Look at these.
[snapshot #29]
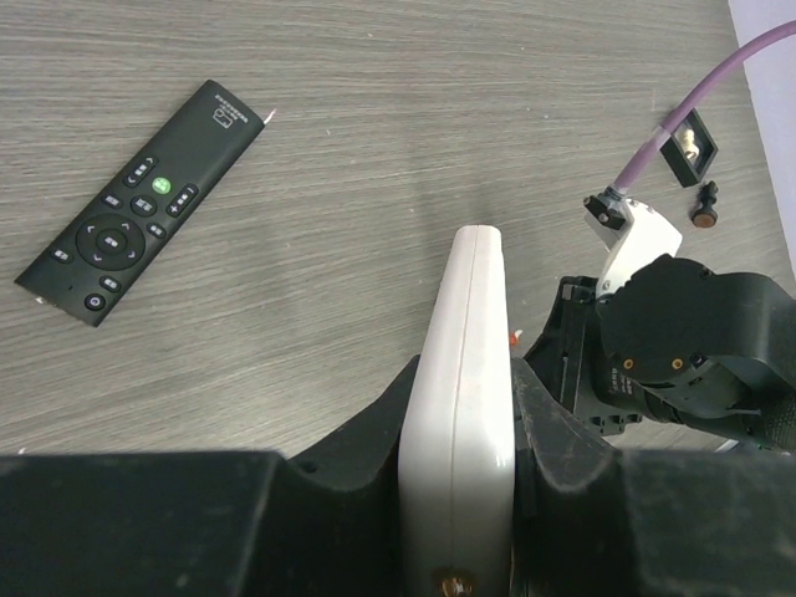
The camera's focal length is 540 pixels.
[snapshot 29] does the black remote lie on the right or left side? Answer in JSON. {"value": "left"}
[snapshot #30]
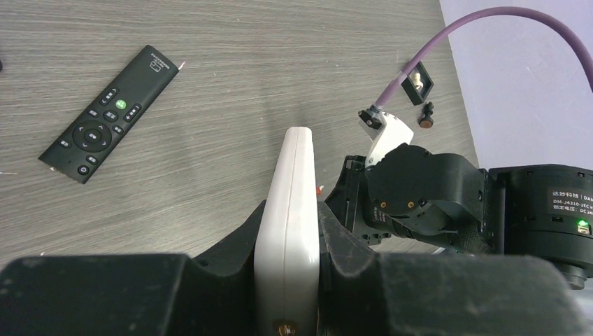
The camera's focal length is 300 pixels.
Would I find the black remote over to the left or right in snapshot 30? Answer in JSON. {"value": "left"}
